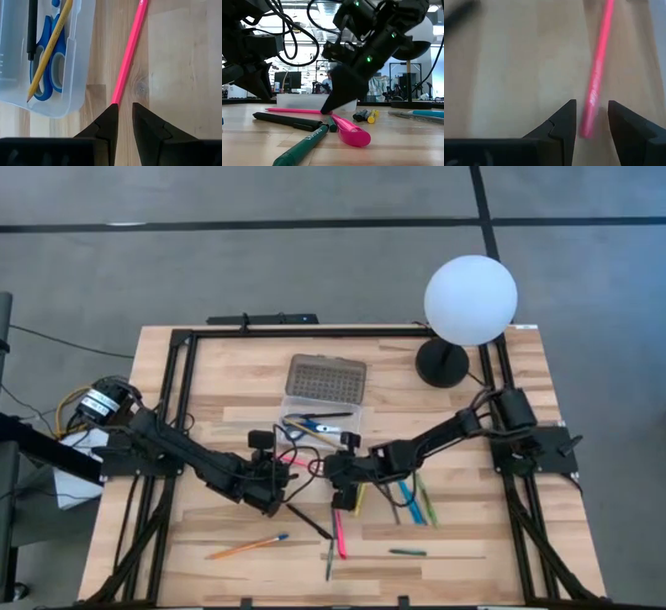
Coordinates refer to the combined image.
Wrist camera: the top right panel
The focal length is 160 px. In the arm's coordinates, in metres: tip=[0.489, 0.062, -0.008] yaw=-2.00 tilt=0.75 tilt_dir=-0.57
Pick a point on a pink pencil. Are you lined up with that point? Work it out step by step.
Pink pencil: pixel (597, 67)
Where the gripper would land, going straight down: (591, 107)
Offset right in the image: about 0.005 m
Offset up in the image: about 0.032 m
Image right, in the arm's axes = (cos(yaw), sin(yaw)) = (cos(-2.00), sin(-2.00)) = (-0.416, -0.909)
Image up, in the arm's axes = (-sin(yaw), cos(yaw)) = (0.909, -0.416)
Move = offset right * image right + offset up * image up = 0.005 * (-0.416, -0.909) + 0.032 * (0.909, -0.416) = (0.027, -0.018) m
Goal = tip + move = (0.489, 0.062) + (0.027, -0.018) = (0.516, 0.044) m
Distance to move = sqrt(0.027^2 + (-0.018)^2) = 0.032 m
Lined up (within 0.02 m)? 0.032 >= 0.02, so no
